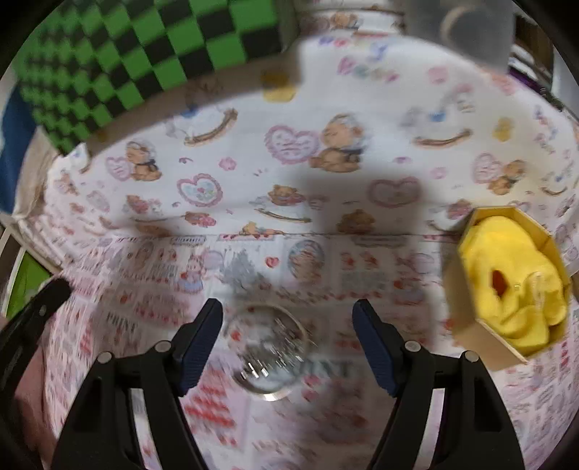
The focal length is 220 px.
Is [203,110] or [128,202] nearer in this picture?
[203,110]

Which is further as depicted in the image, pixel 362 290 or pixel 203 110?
pixel 362 290

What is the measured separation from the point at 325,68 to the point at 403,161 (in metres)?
0.068

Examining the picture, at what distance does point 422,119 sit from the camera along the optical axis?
0.279 ft

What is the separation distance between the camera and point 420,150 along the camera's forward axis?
0.332 ft

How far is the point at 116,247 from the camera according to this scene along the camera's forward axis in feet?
0.734

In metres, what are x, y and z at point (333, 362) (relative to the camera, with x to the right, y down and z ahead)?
(0.029, 0.075, 0.124)

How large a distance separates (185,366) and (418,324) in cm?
14.1

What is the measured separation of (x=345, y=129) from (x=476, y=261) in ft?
0.384

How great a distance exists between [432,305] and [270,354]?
120 mm

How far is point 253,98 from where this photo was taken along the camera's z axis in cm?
8.9

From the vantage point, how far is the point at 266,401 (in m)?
0.116

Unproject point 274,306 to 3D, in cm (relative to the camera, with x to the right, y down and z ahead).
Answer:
(-0.9, 4.5, 15.3)

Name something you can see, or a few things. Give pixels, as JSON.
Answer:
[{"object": "clear round glass dish", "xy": [270, 349]}, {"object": "gold octagonal box", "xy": [507, 286]}]

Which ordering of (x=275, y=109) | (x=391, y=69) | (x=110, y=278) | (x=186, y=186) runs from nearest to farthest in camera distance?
(x=391, y=69) < (x=275, y=109) < (x=186, y=186) < (x=110, y=278)

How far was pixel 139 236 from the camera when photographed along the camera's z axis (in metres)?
0.222

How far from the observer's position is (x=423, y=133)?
0.301ft

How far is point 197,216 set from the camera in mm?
175
